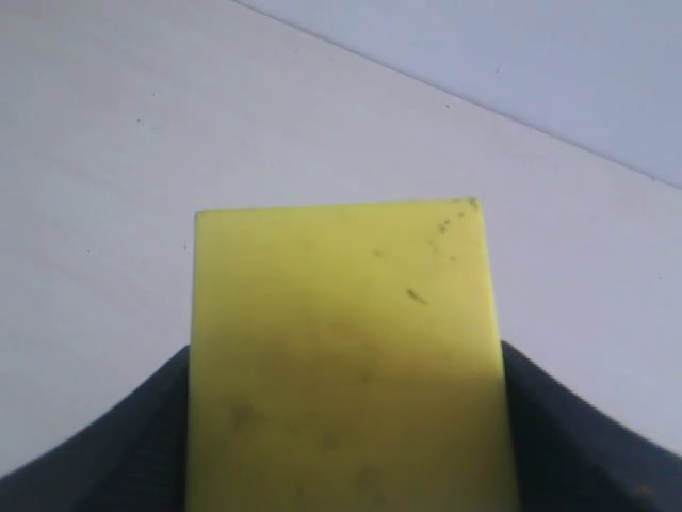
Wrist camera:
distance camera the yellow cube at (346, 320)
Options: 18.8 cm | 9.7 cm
9.7 cm
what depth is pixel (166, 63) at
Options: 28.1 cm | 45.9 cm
45.9 cm
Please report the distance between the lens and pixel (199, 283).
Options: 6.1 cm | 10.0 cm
10.0 cm
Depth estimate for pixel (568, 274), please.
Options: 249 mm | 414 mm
414 mm
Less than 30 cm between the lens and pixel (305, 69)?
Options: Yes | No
No
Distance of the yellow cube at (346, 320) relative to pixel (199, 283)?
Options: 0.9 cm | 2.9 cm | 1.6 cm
2.9 cm
